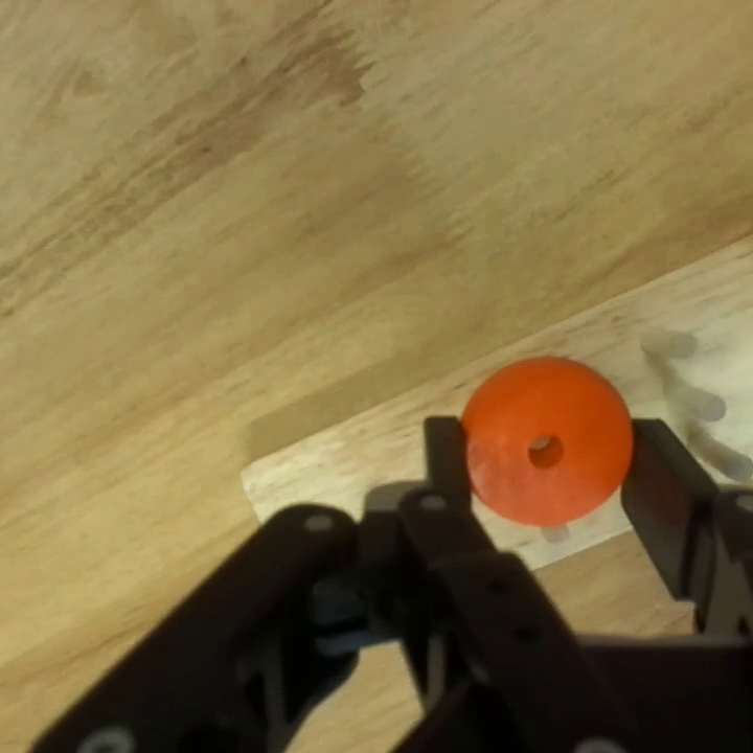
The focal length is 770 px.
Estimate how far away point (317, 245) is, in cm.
20.0
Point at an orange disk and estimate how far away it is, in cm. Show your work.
Pixel: (547, 402)
Edge pixels: (538, 358), (561, 526)
Size in the image = √((561 - 538)² + (526 - 358)²) = 170 px
Physical size ≈ 3.6 cm
Distance = focal length · physical size / size in the image = 770 · 3.6 / 170 = 16.3 cm
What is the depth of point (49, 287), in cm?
20.7
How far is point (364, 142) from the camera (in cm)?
19.6
